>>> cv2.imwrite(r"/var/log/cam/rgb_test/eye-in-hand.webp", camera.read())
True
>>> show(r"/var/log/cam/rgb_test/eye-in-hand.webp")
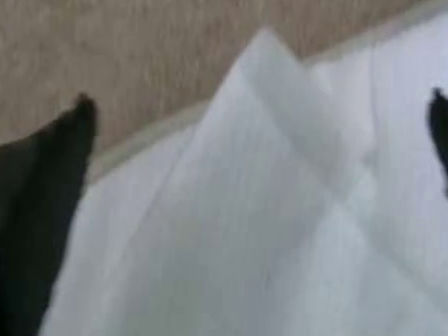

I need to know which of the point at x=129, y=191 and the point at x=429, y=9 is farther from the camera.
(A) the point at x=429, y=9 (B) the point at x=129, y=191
(A)
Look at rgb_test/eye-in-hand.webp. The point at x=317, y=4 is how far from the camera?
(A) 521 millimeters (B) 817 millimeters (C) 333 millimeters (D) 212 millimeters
(D)
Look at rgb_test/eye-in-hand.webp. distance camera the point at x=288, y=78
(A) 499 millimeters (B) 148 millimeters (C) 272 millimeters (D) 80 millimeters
(B)
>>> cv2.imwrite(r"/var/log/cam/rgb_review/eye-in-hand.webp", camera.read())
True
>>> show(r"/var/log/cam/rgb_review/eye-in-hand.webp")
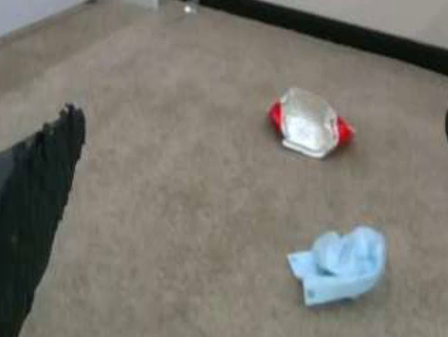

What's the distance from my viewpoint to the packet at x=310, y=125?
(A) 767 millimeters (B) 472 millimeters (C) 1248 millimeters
(A)
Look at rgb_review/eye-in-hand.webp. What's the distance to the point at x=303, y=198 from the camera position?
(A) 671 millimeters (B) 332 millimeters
(A)
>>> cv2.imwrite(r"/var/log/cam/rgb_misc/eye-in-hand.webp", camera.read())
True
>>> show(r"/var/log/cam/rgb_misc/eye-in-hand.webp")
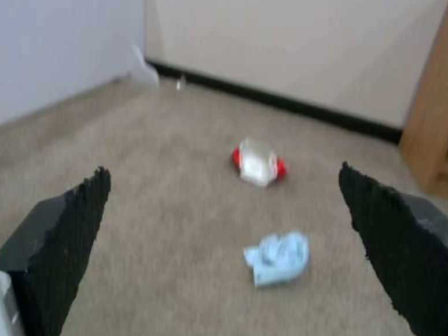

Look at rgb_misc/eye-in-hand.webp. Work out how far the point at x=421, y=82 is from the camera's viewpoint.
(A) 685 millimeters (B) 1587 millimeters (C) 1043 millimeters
(C)
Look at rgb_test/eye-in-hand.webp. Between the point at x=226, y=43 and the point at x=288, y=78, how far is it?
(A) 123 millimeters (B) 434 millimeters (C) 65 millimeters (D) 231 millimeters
(C)
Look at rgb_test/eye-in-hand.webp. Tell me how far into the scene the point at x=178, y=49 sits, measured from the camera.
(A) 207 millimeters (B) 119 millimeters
(A)
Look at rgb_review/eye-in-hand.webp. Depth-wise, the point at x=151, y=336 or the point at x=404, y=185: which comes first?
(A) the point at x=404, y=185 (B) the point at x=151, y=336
(B)
